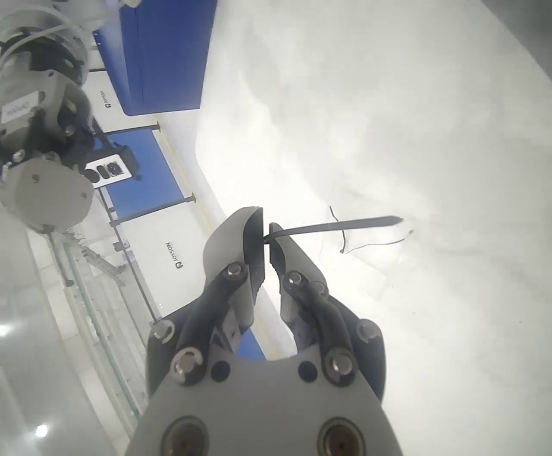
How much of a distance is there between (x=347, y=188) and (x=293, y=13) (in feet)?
0.722

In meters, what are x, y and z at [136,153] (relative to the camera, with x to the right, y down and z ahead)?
(-2.075, -1.179, 3.174)

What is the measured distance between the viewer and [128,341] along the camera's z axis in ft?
13.254

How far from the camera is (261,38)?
27.9 centimetres

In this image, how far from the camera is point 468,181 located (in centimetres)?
16.4

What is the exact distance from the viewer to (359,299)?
31.6 cm

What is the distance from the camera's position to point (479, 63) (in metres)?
0.130

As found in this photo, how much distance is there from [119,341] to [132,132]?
387.6 centimetres

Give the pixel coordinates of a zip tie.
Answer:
(332, 227)

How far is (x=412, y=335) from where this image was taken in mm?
263

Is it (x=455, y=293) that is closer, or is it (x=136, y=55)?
(x=455, y=293)

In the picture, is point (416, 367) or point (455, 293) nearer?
point (455, 293)

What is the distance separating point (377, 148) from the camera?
0.708 ft

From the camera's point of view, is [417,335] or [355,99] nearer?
[355,99]

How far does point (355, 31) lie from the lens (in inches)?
7.40

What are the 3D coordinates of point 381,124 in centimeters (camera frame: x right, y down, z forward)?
(11.5, -10.5, 20.4)

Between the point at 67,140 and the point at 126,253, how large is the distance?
3.173 meters
